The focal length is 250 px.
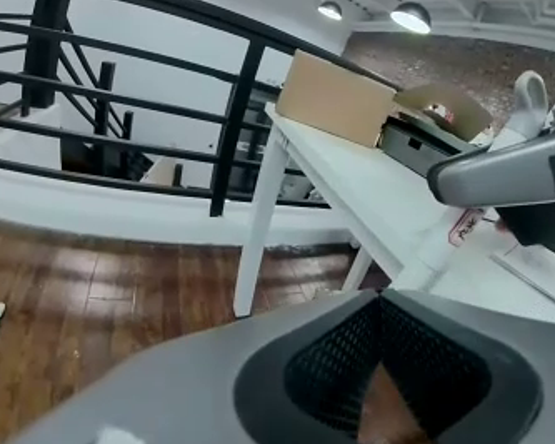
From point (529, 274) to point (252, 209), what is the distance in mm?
690

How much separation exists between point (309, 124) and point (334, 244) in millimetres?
1122

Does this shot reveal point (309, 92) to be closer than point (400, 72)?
Yes

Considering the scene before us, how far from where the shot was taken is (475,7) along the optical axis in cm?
202.6

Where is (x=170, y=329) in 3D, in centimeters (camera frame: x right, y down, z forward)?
(-37.5, 36.7, 89.4)

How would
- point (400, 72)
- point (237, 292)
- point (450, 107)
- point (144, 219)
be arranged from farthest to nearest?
point (400, 72)
point (144, 219)
point (237, 292)
point (450, 107)

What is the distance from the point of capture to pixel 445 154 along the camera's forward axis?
1.194ft

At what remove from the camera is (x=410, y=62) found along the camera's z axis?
3.520 m

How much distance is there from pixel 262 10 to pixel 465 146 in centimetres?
627.8

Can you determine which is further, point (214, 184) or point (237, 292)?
point (214, 184)

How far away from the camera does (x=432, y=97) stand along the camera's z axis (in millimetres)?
377

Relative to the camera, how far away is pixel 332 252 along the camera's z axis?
1459 mm

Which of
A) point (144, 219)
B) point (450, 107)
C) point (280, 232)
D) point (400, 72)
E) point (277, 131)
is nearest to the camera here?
point (450, 107)

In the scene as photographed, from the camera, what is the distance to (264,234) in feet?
2.615

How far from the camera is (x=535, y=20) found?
1.210m

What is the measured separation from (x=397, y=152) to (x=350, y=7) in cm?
681.0

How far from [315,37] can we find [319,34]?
12.1 centimetres

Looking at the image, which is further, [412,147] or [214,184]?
[214,184]

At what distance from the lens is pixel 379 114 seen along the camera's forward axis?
0.454 metres

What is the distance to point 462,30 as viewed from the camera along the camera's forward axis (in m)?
2.381

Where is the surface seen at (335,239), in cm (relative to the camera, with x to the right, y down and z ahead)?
(34.4, 11.2, 152.4)

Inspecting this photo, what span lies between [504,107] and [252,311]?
347.5 cm

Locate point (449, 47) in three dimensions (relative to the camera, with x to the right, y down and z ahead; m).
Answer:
(2.565, -2.780, 2.724)
